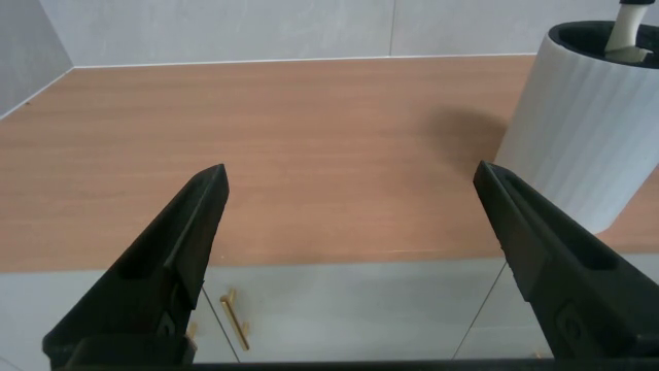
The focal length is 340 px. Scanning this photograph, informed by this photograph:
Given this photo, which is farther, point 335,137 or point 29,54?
point 29,54

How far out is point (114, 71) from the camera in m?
0.80

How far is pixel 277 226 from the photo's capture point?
414 mm

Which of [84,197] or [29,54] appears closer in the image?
[84,197]

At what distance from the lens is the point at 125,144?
21.97 inches

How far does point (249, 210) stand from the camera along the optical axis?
1.428ft

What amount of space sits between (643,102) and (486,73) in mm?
527

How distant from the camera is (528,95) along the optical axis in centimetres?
38.2

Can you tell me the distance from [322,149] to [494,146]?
0.28m

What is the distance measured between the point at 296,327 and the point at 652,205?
0.53 meters

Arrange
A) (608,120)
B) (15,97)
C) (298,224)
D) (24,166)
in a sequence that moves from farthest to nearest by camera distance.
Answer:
(15,97), (24,166), (298,224), (608,120)

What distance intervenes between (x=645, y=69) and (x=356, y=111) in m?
0.42

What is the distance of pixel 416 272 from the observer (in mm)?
432

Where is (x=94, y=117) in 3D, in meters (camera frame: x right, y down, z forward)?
(-0.449, -0.132, 0.630)

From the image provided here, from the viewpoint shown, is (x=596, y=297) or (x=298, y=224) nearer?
(x=596, y=297)

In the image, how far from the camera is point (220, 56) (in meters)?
0.82

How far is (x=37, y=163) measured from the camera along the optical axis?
0.52 m

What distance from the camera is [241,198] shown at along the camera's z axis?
0.45 meters

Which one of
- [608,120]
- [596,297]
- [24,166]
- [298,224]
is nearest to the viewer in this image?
[596,297]

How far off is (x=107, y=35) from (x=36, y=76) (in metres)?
0.18

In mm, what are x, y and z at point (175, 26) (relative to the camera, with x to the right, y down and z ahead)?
(-360, -375, 774)

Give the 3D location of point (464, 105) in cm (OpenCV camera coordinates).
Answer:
(26.6, -16.1, 65.8)

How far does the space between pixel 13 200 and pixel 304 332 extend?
465 mm
